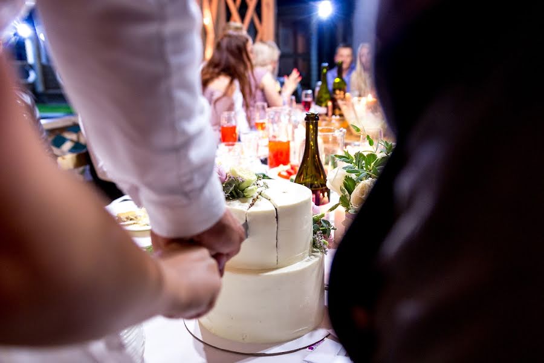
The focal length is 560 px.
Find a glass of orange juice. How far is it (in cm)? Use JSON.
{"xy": [278, 139], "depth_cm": 174.4}
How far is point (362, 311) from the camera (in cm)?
71.6
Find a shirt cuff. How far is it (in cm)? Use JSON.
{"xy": [188, 212], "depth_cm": 75.3}
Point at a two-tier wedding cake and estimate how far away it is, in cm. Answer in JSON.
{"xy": [272, 271], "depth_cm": 93.3}
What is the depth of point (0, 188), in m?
0.499
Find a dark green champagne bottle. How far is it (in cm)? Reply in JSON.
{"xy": [312, 164], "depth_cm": 145.0}
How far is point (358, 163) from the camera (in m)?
1.128
